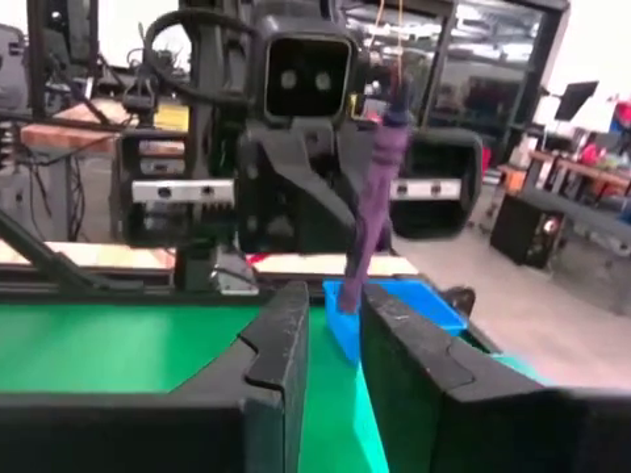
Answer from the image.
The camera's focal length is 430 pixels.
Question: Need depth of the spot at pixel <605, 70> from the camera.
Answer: 400.6 centimeters.

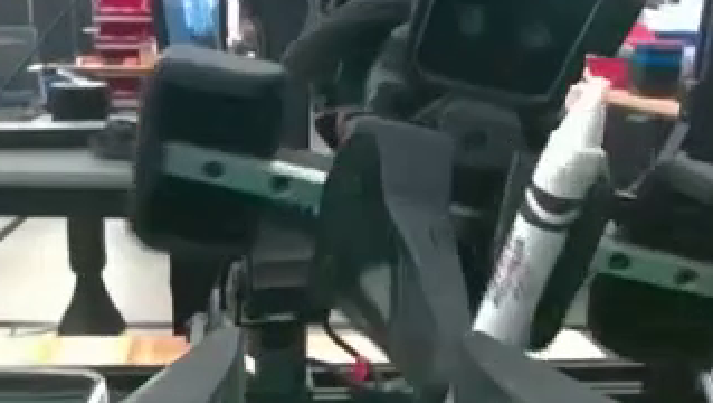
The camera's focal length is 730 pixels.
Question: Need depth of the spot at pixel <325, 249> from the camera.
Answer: 20.1 centimeters.

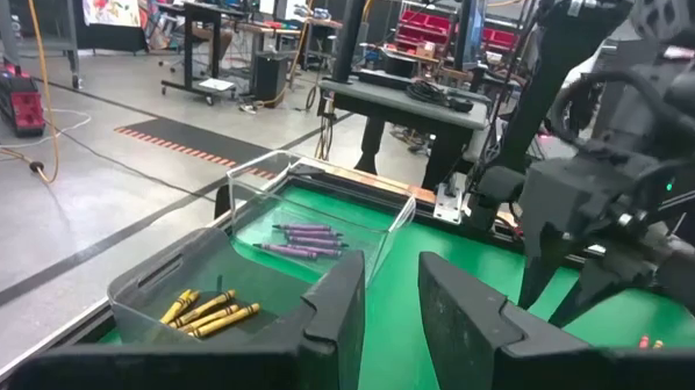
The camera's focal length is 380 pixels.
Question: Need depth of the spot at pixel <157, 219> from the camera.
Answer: 204.3 centimeters.

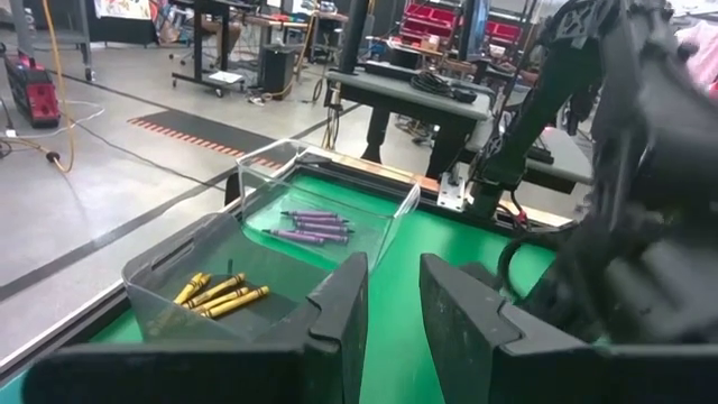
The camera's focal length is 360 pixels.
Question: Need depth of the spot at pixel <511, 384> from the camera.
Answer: 5.4 centimeters.

